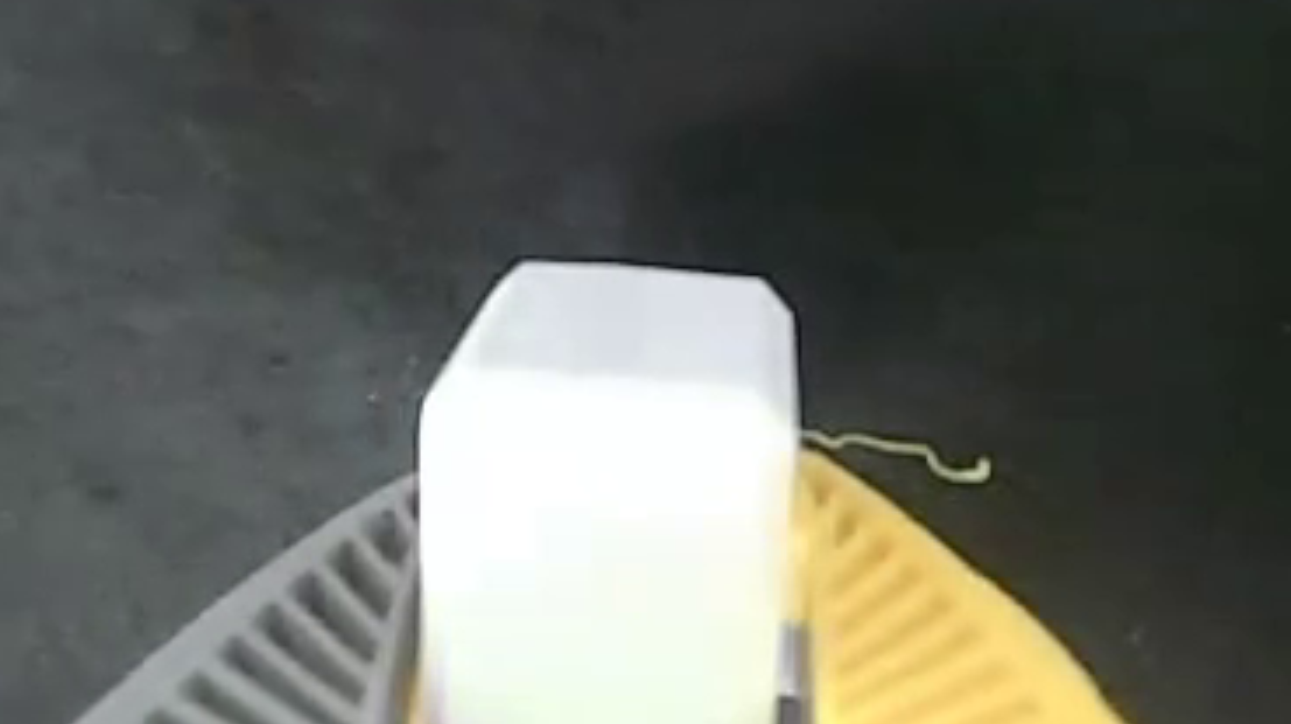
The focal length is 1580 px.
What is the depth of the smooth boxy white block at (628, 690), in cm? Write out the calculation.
True size ≈ 2.4 cm
Endpoints: (425, 690), (774, 690)
Size in the image = 774 - 425 = 349 px
Depth = focal length × true size / size in the image = 1580 × 2.4 / 349 = 10.9 cm
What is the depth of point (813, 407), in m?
0.15
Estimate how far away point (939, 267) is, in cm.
14.5
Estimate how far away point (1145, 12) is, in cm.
13.6
